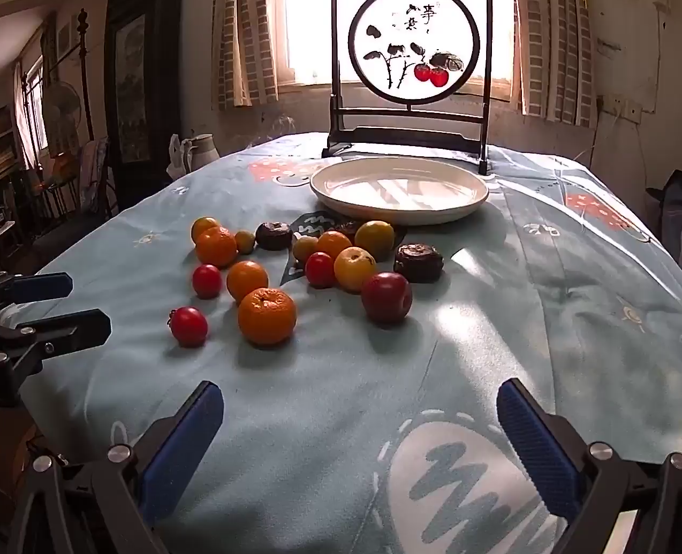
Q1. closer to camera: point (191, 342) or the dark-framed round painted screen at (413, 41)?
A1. point (191, 342)

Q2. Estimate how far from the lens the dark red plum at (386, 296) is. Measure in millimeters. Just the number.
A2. 241

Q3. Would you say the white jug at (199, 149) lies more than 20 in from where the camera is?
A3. Yep.

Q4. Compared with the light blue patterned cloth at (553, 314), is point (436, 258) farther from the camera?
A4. Yep.

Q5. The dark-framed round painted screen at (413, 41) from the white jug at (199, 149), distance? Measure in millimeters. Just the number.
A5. 908

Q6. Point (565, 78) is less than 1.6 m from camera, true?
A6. Yep.

